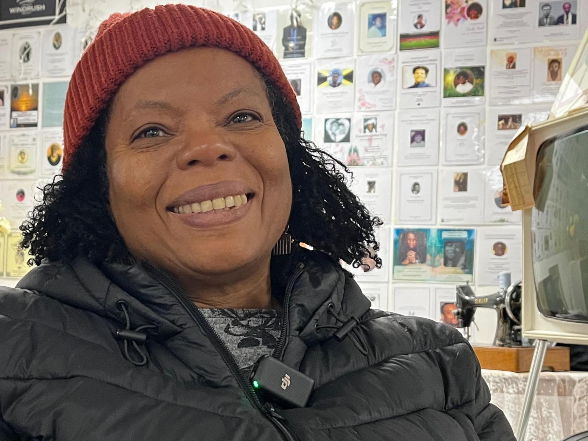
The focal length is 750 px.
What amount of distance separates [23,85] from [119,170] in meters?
3.24

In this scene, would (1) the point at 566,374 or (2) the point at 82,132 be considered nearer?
(2) the point at 82,132

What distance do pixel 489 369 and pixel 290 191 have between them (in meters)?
1.41

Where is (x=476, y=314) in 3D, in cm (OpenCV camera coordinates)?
(80, 41, 328)

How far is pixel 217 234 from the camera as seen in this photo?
1.03 m

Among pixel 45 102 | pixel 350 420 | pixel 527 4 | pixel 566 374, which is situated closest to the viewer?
pixel 350 420

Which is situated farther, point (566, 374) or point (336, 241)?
point (566, 374)

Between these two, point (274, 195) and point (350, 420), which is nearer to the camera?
point (350, 420)

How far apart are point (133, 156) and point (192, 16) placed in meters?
0.23

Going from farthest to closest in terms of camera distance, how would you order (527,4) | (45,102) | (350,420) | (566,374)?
(45,102)
(527,4)
(566,374)
(350,420)

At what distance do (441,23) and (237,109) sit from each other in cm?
254

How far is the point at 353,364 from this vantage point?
102 cm

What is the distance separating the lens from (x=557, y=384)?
7.22 feet

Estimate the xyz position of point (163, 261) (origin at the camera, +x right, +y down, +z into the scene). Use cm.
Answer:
(-18, 6, 106)

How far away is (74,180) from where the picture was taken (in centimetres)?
115

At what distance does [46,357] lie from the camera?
0.86 m

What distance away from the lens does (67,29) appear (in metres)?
3.96

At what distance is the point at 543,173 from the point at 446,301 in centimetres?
182

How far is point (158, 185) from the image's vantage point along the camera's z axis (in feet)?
3.42

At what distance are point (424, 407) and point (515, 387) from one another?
134 cm

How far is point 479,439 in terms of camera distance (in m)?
1.06

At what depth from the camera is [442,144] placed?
11.1 feet

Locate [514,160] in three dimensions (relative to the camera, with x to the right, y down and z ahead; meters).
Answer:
(0.48, -0.13, 1.61)
